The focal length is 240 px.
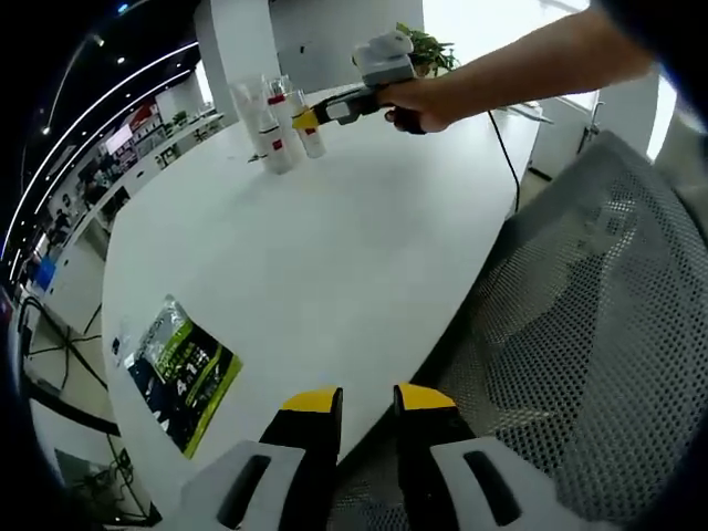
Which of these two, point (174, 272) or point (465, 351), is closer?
point (465, 351)

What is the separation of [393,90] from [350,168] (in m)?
0.138

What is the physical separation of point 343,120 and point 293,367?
1.019 feet

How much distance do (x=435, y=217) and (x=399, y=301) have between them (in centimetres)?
11.4

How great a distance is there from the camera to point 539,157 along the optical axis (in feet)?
5.257

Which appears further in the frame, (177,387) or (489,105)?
(489,105)

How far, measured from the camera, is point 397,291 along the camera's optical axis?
0.191 m

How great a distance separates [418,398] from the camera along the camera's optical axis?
89 mm

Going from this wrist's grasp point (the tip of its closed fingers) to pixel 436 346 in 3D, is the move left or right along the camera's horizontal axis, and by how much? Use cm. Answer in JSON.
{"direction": "right", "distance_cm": 5.6}

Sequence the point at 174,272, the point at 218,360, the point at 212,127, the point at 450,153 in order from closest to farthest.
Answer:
the point at 218,360 → the point at 174,272 → the point at 450,153 → the point at 212,127

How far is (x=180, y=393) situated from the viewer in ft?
0.465

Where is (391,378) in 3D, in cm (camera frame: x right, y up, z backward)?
(1.8, -6.8, -15.0)

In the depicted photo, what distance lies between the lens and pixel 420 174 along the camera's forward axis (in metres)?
0.299

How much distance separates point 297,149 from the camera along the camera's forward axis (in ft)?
1.144

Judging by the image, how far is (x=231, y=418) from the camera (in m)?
0.134

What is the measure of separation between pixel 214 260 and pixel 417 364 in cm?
24.4

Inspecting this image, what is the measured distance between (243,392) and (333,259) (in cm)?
14.1

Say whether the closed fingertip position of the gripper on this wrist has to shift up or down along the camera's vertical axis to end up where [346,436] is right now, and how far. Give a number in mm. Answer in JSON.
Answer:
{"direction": "down", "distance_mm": 52}

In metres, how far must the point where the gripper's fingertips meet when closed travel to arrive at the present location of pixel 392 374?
0.038

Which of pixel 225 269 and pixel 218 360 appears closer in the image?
pixel 218 360

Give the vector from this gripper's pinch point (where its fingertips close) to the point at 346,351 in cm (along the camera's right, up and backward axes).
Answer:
(-1.0, -0.2, -4.0)

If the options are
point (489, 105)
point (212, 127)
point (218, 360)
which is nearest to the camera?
point (218, 360)

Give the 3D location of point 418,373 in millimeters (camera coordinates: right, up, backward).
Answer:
(38, -66, -152)

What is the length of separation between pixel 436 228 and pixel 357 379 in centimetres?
16.7

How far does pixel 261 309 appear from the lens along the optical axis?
190 mm

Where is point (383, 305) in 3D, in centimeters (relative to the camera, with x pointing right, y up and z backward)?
(1.5, -2.1, -18.4)

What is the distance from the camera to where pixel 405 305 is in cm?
18.2
